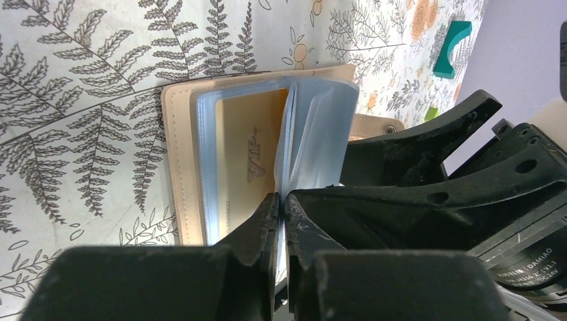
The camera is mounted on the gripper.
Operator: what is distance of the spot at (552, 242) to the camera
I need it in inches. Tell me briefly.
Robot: Its depth is about 5.3 inches.
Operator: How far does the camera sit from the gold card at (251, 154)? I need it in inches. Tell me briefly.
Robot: I'd estimate 6.3 inches.
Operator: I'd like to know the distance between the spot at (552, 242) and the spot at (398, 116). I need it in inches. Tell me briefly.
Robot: Roughly 9.9 inches.
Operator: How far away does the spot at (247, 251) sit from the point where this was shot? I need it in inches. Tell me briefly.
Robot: 3.0 inches from the camera.
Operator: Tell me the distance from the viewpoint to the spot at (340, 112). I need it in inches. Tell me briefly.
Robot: 6.8 inches.
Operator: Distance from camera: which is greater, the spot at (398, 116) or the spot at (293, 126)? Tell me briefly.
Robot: The spot at (398, 116) is farther.
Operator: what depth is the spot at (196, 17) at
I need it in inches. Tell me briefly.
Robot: 4.7 inches, roughly.
